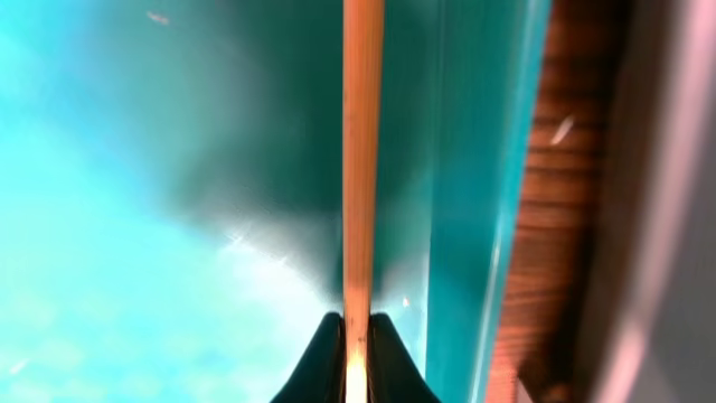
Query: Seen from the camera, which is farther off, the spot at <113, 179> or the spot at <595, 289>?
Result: the spot at <595, 289>
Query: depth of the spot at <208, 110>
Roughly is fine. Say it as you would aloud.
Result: eight centimetres
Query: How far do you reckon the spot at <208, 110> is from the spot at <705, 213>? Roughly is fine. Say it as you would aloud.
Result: twelve centimetres
